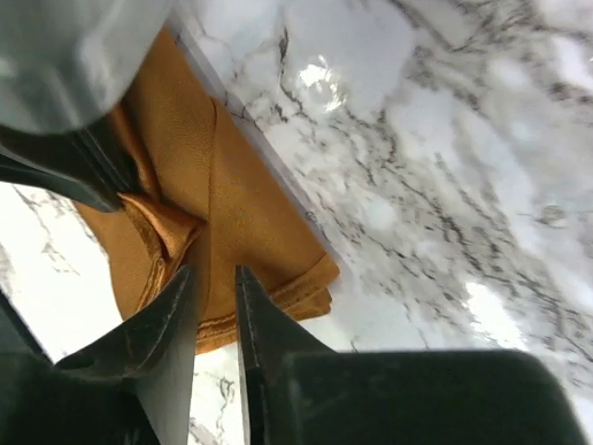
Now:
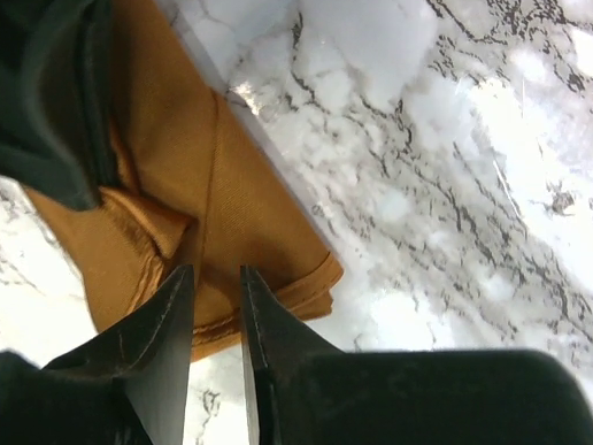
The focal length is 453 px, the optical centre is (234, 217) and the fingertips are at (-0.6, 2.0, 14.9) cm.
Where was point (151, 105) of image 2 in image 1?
[163, 116]
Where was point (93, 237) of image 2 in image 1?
[118, 235]
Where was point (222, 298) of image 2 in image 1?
[230, 294]
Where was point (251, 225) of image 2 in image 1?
[250, 228]
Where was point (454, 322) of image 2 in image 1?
[445, 330]
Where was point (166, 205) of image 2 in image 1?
[180, 208]
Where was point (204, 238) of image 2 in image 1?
[211, 239]
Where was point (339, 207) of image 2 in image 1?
[330, 213]
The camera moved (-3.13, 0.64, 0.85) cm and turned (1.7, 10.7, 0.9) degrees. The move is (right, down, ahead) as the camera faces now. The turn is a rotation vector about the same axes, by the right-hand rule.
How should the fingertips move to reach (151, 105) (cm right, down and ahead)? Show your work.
Match in image 1: (163, 116)
Lens distortion: small
Corrected for the turn = (163, 116) rotated by (-1.7, -10.7, -0.9) degrees = (72, 127)
Parallax in x = 72 - 151 = -79 px
Pixels from centre = 72 - 234 = -162 px
Depth = (focal length * move right - pixels from centre * move ahead) / parallax = (453 * (-3.13) - (-162) * 0.85) / (-79) = (-1417.89 - (-137.7)) / (-79) = -1280.19 / (-79) = 16.2 cm
Right of the camera = (x - centre x) * depth / focal length = (151 - 234) * 16.2 / 453 = -3.0 cm
Down from the camera = (y - centre y) * depth / focal length = (105 - 217) * 16.2 / 453 = -4.0 cm
Offset = (right, down, depth) - fingertips = (-3.0, -4.0, 16.2) - (-0.6, 2.0, 14.9) = (-2.4, -6.0, 1.3) cm
Between the fingers? no
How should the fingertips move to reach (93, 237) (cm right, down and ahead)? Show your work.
Match in image 1: (118, 235)
Lens distortion: small
Corrected for the turn = (118, 235) rotated by (-1.7, -10.7, -0.9) degrees = (22, 253)
Parallax in x = 22 - 93 = -71 px
Pixels from centre = 22 - 234 = -212 px
Depth = (focal length * move right - pixels from centre * move ahead) / parallax = (453 * (-3.13) - (-212) * 0.85) / (-71) = (-1417.89 - (-180.2)) / (-71) = -1237.69 / (-71) = 17.4 cm
Right of the camera = (x - centre x) * depth / focal length = (93 - 234) * 17.4 / 453 = -5.4 cm
Down from the camera = (y - centre y) * depth / focal length = (237 - 217) * 17.4 / 453 = 0.8 cm
Offset = (right, down, depth) - fingertips = (-5.4, 0.8, 17.4) - (-0.6, 2.0, 14.9) = (-4.8, -1.2, 2.5) cm
Between the fingers? no
